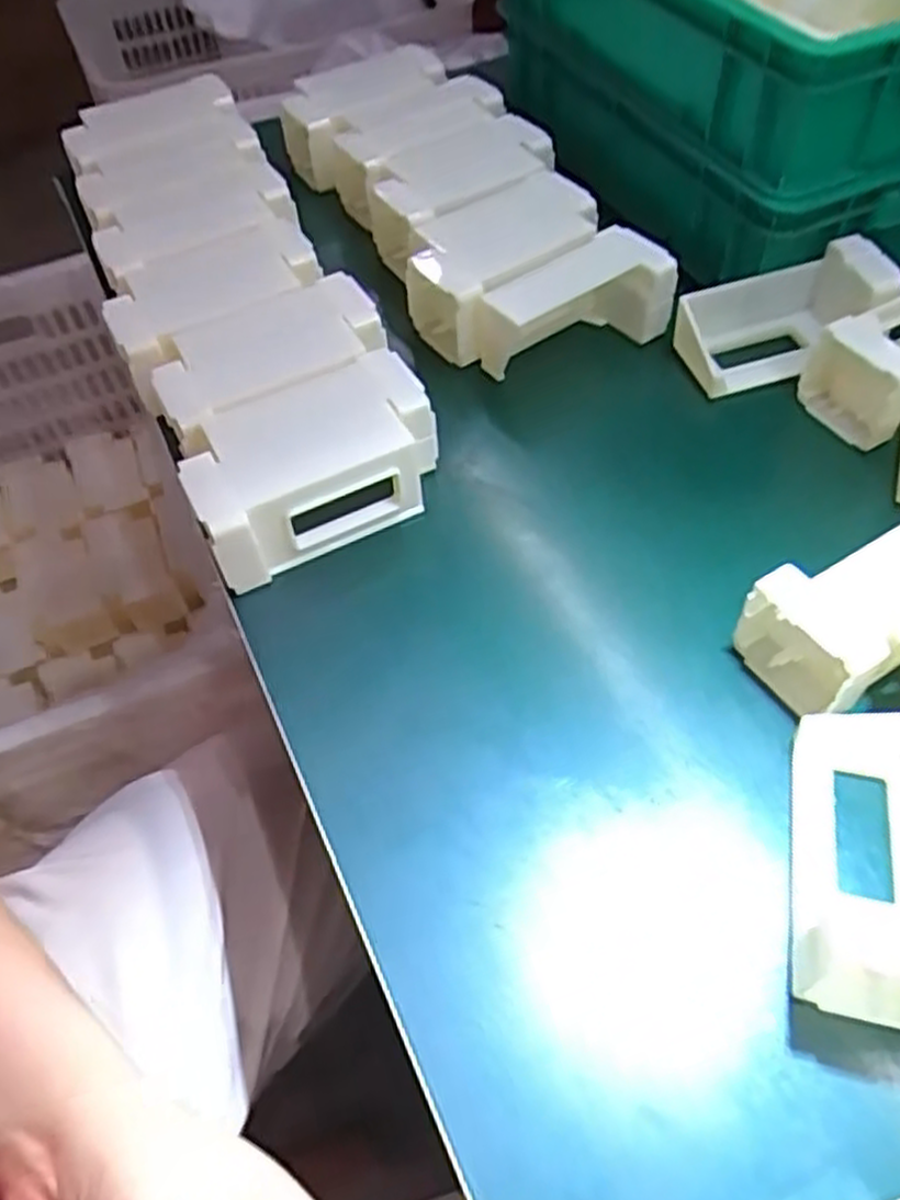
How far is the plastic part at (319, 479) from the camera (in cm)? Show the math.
Edge pixels: (197, 519), (434, 414)
True size ≈ 13.2 cm
Size in the image = √((434 − 197)² + (519 − 414)²) = 259 px
Focal length ≈ 860 px
Distance = focal length × true size ÷ size in the image = 860 × 13.2 ÷ 259 = 43.8 cm
